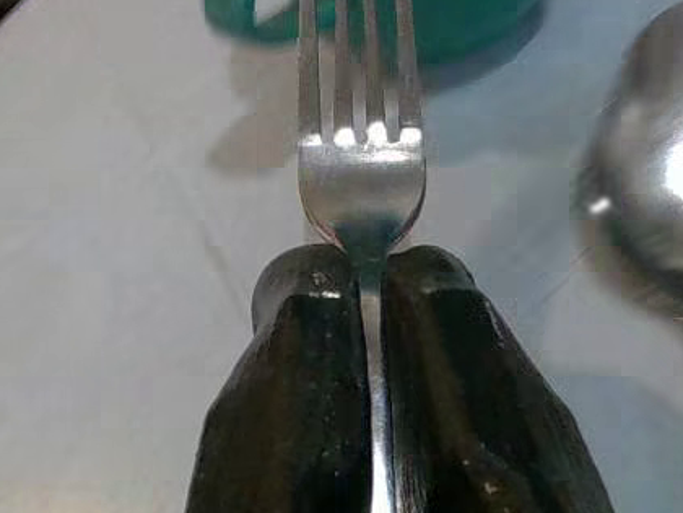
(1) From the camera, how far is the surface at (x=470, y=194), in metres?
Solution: 0.13
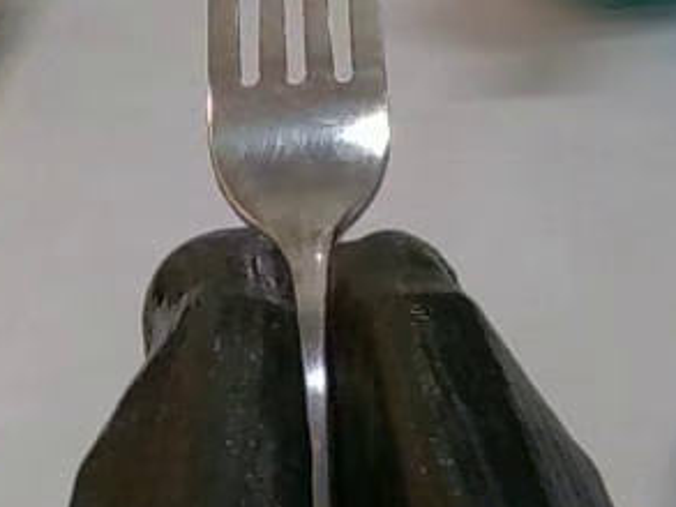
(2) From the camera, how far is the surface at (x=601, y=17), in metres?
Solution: 0.29
